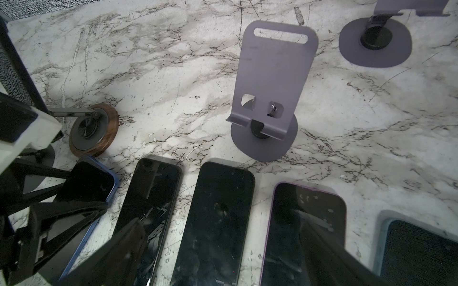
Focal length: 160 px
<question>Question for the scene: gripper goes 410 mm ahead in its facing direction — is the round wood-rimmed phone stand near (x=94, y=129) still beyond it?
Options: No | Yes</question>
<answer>No</answer>
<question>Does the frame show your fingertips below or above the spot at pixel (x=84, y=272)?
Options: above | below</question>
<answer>above</answer>
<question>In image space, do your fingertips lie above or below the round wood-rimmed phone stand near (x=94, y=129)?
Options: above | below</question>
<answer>below</answer>
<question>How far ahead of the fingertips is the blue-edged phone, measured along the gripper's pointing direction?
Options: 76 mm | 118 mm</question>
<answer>118 mm</answer>
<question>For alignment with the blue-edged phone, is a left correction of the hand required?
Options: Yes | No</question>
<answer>Yes</answer>
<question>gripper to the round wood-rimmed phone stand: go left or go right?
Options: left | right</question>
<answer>left</answer>
